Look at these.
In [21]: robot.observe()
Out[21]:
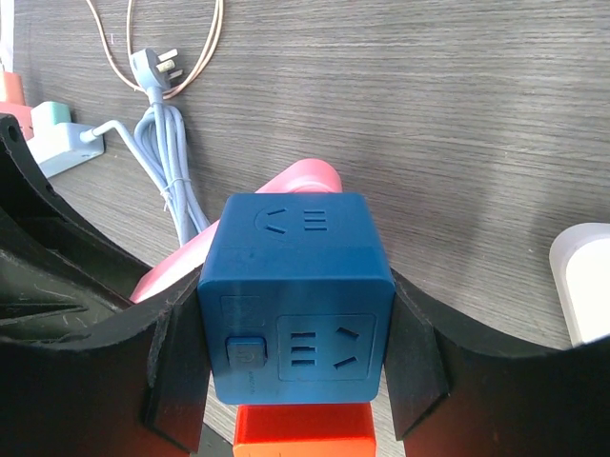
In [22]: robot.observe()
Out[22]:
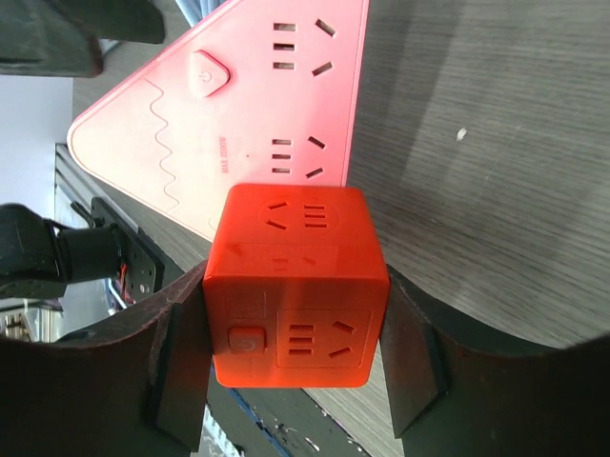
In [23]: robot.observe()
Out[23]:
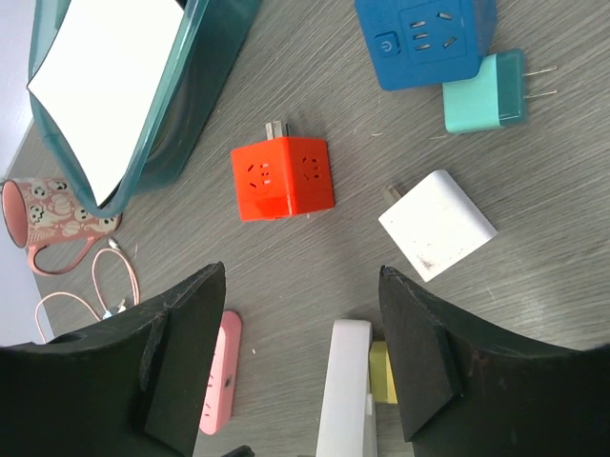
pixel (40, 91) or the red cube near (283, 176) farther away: Pixel (40, 91)
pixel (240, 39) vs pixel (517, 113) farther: Pixel (240, 39)
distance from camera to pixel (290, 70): 33 centimetres
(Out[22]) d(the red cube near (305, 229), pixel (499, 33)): 12 centimetres
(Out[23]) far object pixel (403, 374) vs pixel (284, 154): Pixel (284, 154)
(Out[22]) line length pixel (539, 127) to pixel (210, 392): 33 centimetres
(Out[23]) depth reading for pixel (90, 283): 63 centimetres
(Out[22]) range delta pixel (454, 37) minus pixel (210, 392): -18 centimetres
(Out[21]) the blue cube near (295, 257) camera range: 11 centimetres
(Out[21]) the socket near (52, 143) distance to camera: 37 centimetres
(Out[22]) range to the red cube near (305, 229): 13 centimetres
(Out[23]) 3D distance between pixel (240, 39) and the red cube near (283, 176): 16 centimetres
